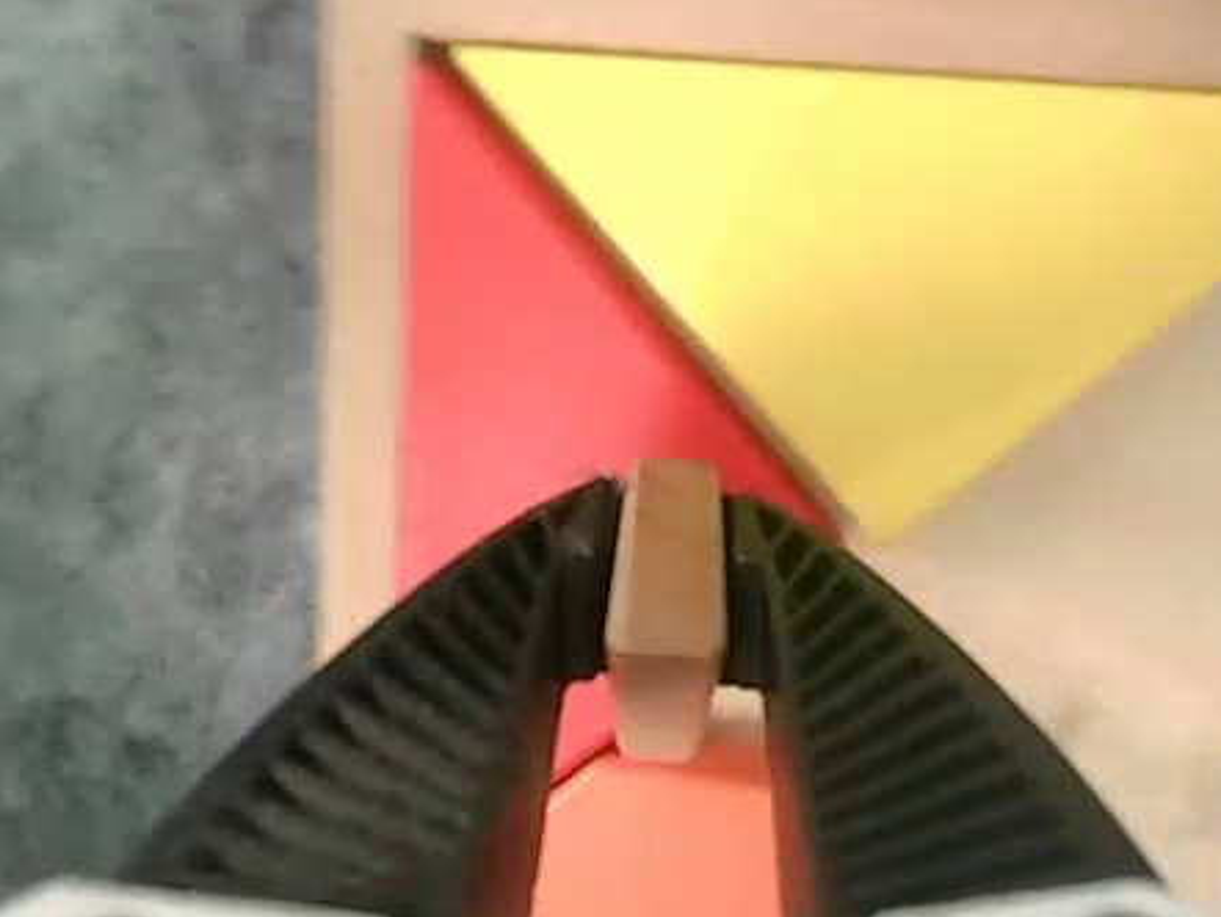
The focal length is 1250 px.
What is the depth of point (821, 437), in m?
0.132
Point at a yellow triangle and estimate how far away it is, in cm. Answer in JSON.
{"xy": [907, 258], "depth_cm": 12.8}
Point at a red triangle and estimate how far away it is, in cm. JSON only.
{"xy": [551, 382], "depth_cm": 13.5}
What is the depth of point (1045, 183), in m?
0.125
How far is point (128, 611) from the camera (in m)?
0.154
